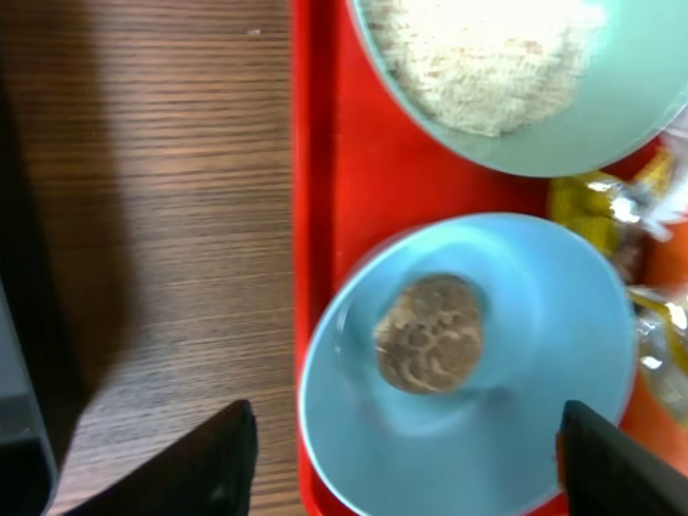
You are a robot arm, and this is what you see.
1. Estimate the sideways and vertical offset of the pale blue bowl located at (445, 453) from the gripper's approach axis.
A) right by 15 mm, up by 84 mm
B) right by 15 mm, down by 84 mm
B) right by 15 mm, down by 84 mm
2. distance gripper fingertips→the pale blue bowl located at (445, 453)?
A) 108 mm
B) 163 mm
A) 108 mm
